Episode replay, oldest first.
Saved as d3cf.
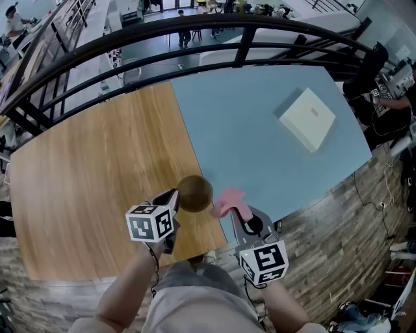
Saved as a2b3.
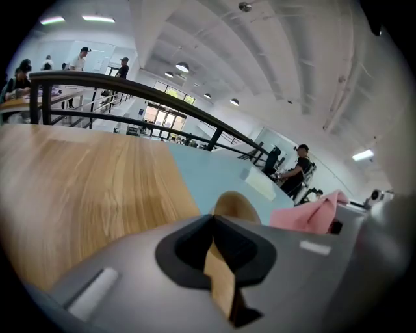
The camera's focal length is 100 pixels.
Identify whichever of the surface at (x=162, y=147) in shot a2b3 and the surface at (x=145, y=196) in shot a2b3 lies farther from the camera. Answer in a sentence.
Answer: The surface at (x=162, y=147) in shot a2b3 is more distant.
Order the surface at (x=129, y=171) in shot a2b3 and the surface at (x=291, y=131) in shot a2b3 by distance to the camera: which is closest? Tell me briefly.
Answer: The surface at (x=129, y=171) in shot a2b3, I think.
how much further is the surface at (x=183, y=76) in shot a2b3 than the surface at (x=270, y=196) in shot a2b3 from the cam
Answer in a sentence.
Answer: The surface at (x=183, y=76) in shot a2b3 is farther by 4230 millimetres.
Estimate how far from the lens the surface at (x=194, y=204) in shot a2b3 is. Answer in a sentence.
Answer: The depth is 323 millimetres.
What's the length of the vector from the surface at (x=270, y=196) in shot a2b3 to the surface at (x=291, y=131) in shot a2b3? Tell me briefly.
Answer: Around 5171 millimetres, point to point.
